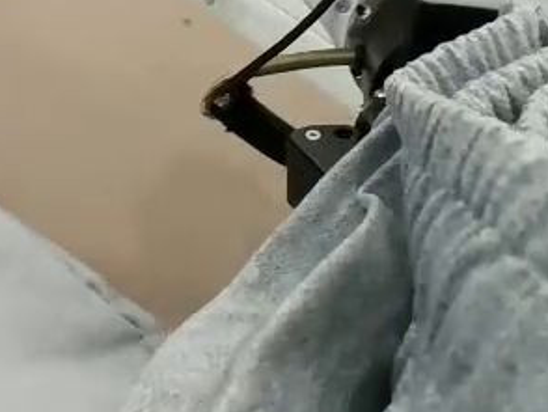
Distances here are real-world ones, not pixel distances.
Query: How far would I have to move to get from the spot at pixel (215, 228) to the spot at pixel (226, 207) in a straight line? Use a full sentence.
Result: The distance from the spot at pixel (215, 228) to the spot at pixel (226, 207) is 0.030 metres.
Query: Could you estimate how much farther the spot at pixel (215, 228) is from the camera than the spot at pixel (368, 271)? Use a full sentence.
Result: In this image, the spot at pixel (215, 228) is behind the spot at pixel (368, 271) by roughly 0.379 metres.
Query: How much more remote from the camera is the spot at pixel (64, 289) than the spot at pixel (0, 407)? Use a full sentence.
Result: The distance from the camera to the spot at pixel (64, 289) exceeds that to the spot at pixel (0, 407) by 0.073 metres.
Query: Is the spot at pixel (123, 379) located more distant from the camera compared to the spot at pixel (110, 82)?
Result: Nope
